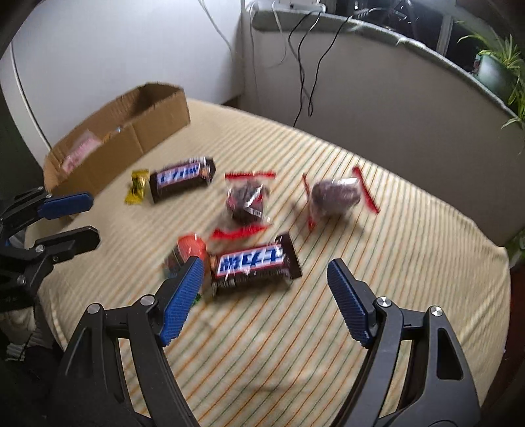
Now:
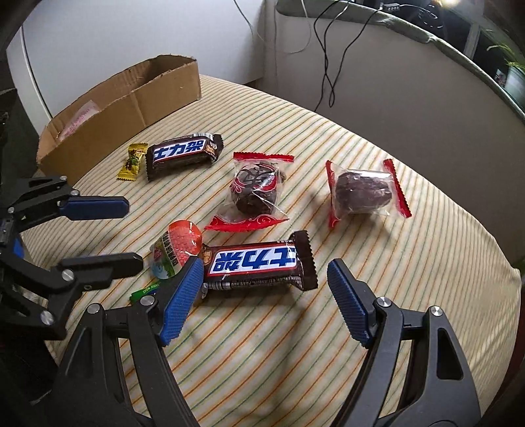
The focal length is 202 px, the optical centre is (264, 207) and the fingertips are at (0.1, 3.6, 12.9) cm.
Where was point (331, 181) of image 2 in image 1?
[307, 191]
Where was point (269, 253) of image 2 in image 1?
[262, 253]
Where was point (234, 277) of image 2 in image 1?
[236, 275]
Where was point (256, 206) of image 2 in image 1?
[248, 217]
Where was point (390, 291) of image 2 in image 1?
[366, 277]
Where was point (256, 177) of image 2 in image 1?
[246, 193]
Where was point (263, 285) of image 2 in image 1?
[260, 279]
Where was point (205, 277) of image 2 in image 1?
[214, 278]
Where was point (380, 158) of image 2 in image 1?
[351, 164]
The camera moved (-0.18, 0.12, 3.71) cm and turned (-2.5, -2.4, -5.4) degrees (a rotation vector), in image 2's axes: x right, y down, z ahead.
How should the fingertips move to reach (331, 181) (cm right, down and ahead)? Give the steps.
Same point in image 1: (307, 191)
Lens distortion: too large to triangulate
Estimated depth ~ 15.6 cm
Right of the camera ~ 5.4 cm
Down from the camera ~ -2.1 cm
Offset = (right, down, depth) - fingertips = (5.4, -2.1, 15.6) - (0.1, 3.6, 12.9) = (5.3, -5.7, 2.7) cm
Between the fingers? no
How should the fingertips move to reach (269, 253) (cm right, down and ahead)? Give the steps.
Same point in image 1: (262, 253)
Lens distortion: small
Corrected for the turn = (262, 253) rotated by (2.5, 2.4, 5.4) degrees = (267, 244)
Shift in y = 244 - 253 = -9 px, too small to triangulate
Estimated depth ~ 12.4 cm
Right of the camera = (x - centre x) * depth / focal length = (269 - 264) * 12.4 / 202 = 0.3 cm
Down from the camera = (y - centre y) * depth / focal length = (253 - 207) * 12.4 / 202 = 2.8 cm
Offset = (right, down, depth) - fingertips = (0.3, 2.8, 12.4) - (0.1, 3.6, 12.9) = (0.2, -0.8, -0.5) cm
Between the fingers? yes
